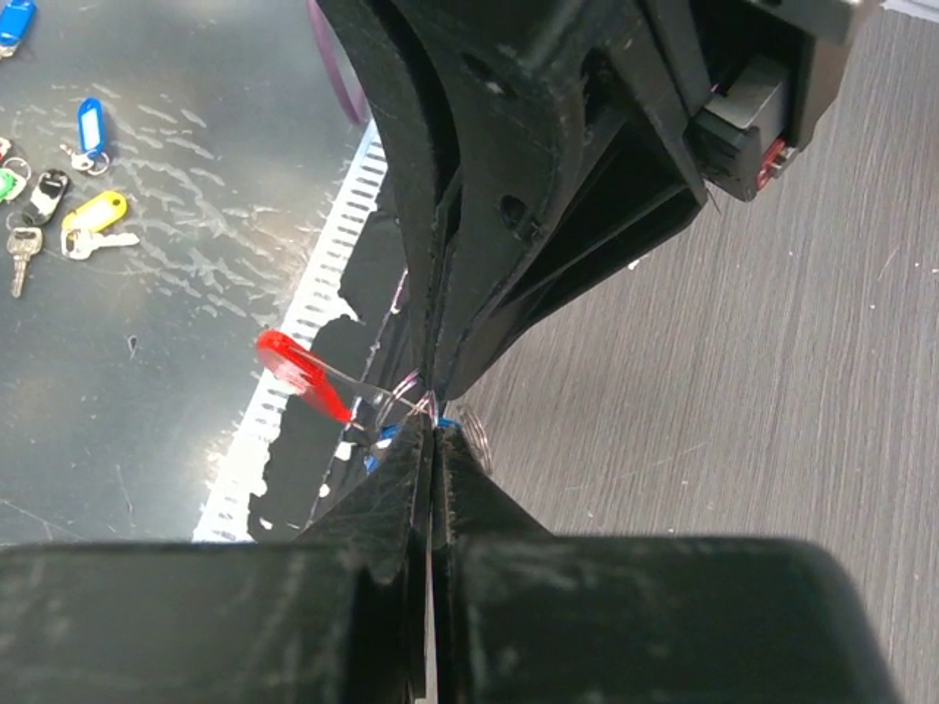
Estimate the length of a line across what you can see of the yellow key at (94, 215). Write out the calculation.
Actual size ≈ 4.6 cm
Opposite edges: (68, 231), (125, 197)
Size in pixels = √((125 − 68)² + (231 − 197)²) = 66 px
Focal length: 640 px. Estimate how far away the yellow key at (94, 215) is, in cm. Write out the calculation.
Depth = focal length × actual size / size in pixels = 640 × 4.6 / 66 = 44.6 cm
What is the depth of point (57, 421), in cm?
42.5
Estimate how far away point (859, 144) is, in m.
0.520
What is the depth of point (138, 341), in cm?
44.3
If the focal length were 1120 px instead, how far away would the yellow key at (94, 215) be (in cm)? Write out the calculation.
Depth = focal length × actual size / size in pixels = 1120 × 4.6 / 66 = 78.1 cm
